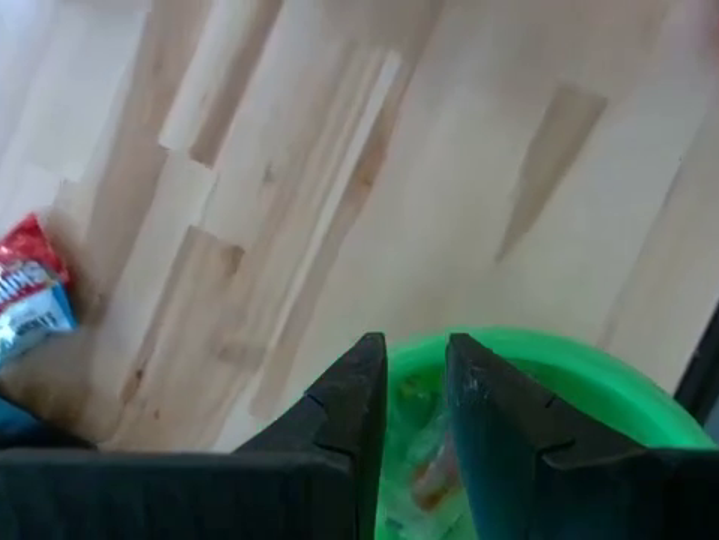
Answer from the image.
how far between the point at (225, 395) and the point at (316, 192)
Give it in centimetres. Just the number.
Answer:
14.6
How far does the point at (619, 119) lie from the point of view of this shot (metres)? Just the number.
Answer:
0.282
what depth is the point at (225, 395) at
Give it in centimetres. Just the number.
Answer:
32.3
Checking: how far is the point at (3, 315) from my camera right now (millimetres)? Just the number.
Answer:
329
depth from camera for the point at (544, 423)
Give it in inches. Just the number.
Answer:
2.6
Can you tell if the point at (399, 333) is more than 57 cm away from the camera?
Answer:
no
